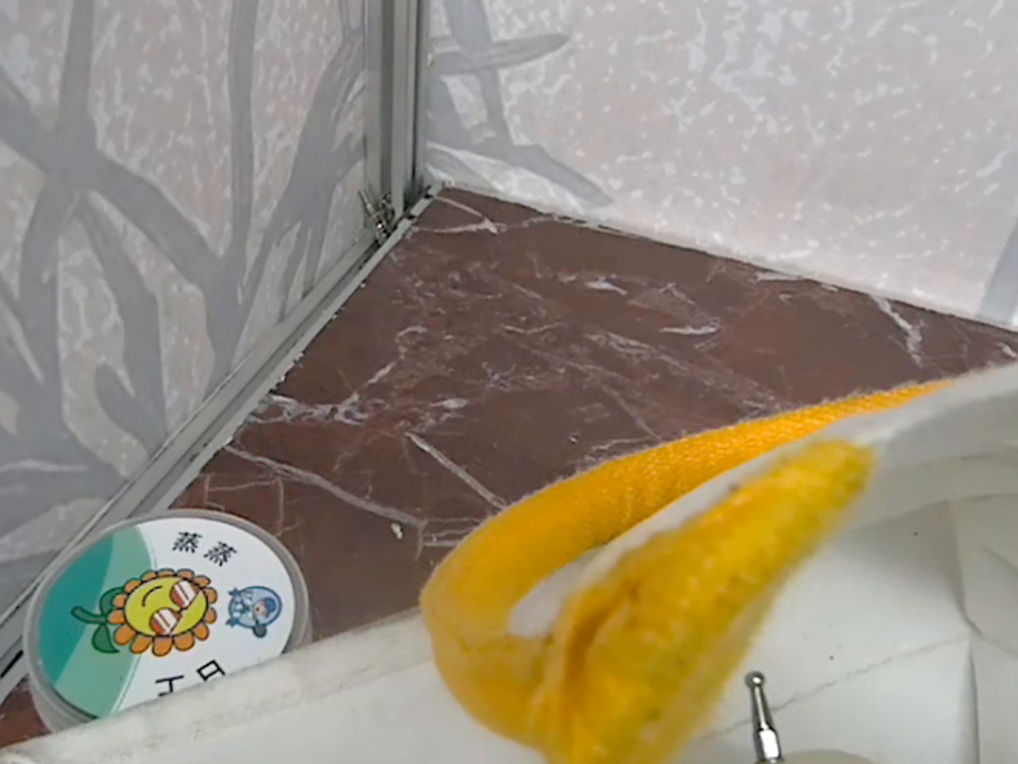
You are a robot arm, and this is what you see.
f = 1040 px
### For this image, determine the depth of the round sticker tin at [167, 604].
30.6 cm.

